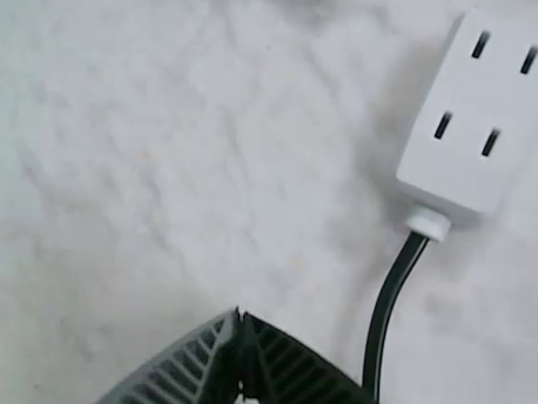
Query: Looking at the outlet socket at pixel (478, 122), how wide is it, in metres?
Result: Approx. 0.024 m.
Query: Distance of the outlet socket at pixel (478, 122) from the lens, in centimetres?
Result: Approx. 12.0 cm.
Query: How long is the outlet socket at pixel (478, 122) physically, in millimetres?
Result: Approx. 43 mm.
